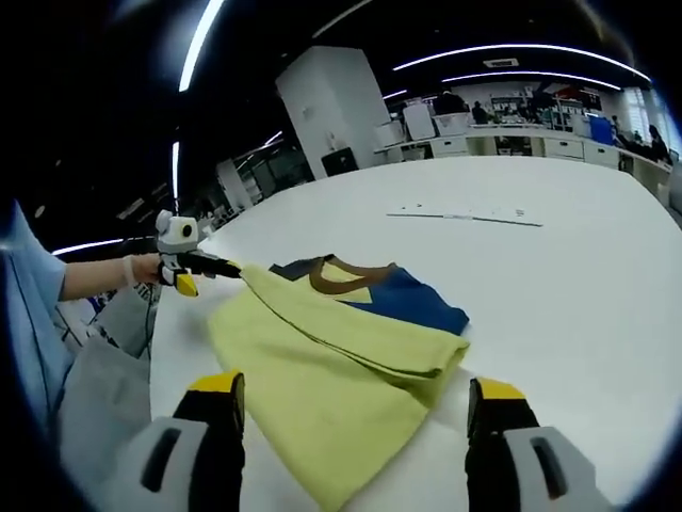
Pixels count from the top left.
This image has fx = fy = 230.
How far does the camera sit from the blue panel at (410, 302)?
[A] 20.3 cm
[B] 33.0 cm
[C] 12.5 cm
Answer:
[A] 20.3 cm
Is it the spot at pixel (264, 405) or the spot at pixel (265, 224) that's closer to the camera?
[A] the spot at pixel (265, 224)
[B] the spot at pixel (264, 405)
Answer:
[B] the spot at pixel (264, 405)
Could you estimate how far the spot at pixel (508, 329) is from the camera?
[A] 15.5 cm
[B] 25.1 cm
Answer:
[A] 15.5 cm
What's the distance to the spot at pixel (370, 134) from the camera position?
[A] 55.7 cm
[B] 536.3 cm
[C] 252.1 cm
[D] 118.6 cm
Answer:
[C] 252.1 cm
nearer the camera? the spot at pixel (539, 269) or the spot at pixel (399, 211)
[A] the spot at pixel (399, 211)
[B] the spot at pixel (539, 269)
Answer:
[B] the spot at pixel (539, 269)
